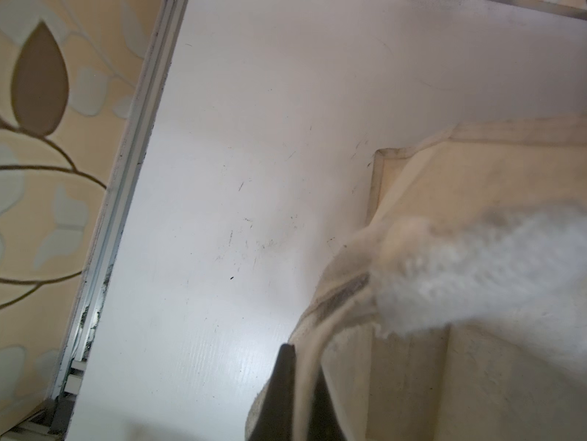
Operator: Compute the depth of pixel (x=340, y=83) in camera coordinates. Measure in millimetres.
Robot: roughly 360 mm
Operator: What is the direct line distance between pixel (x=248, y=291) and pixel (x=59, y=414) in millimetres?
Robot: roughly 303 mm
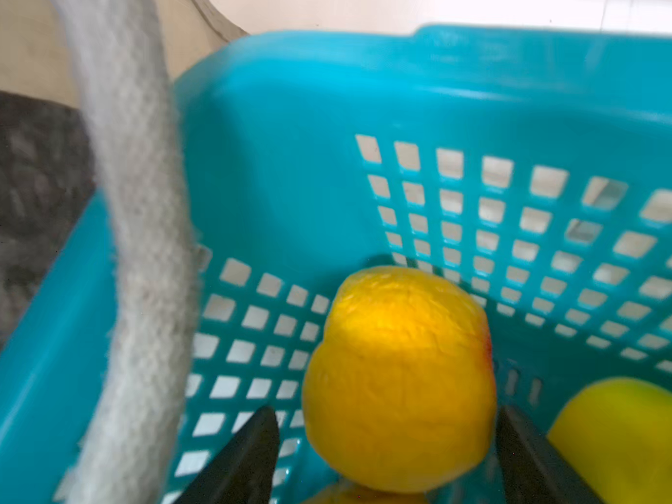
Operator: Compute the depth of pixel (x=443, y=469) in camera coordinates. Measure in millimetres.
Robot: roughly 83 mm
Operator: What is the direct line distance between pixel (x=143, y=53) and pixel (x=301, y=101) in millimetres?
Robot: roughly 29 mm
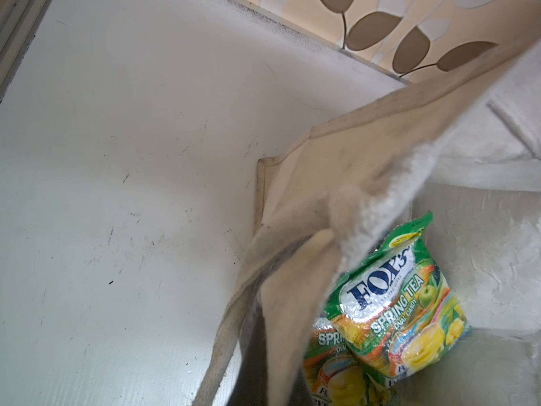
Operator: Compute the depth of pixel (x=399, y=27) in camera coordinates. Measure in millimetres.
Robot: roughly 439 mm
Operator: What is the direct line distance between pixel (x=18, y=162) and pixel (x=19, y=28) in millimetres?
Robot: roughly 181 mm
